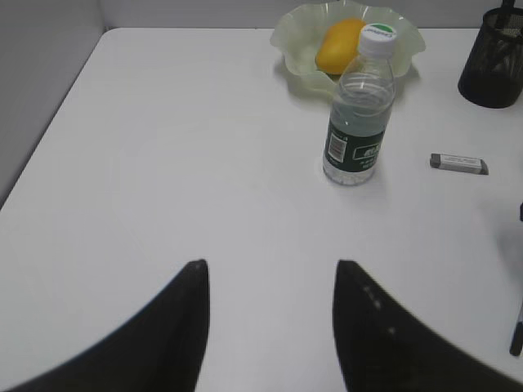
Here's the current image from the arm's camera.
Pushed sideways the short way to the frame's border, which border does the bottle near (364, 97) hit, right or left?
Right
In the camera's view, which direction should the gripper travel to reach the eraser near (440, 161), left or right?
Right
